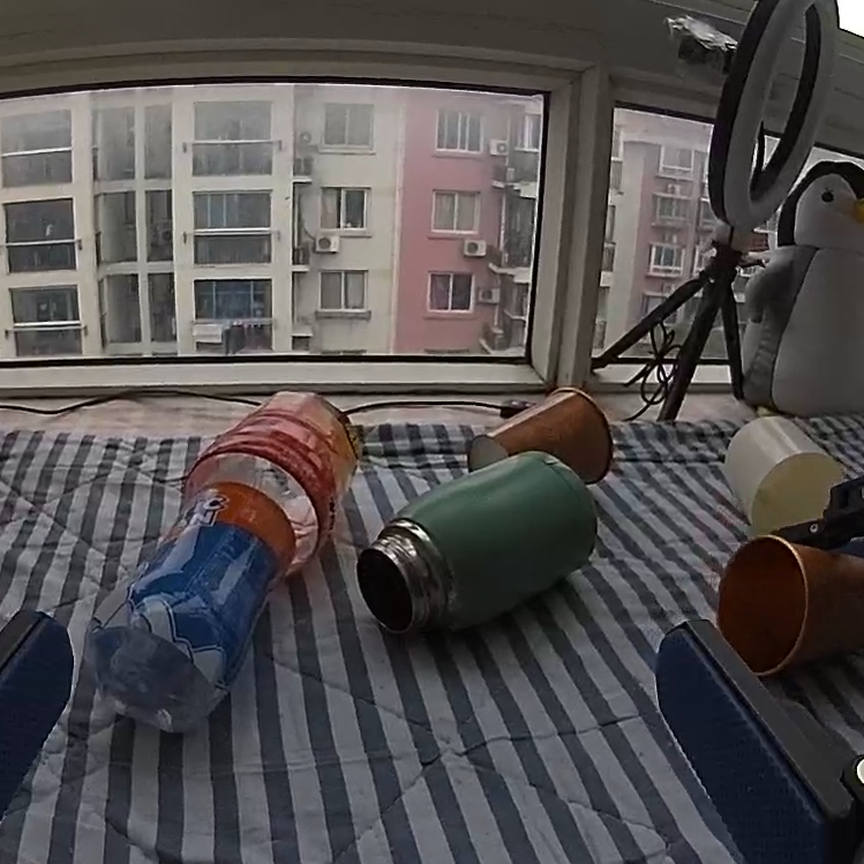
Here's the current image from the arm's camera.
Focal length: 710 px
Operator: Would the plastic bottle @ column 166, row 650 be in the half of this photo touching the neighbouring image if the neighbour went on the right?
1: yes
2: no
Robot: 2
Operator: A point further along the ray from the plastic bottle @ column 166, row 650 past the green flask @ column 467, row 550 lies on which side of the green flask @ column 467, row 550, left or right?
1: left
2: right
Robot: 2
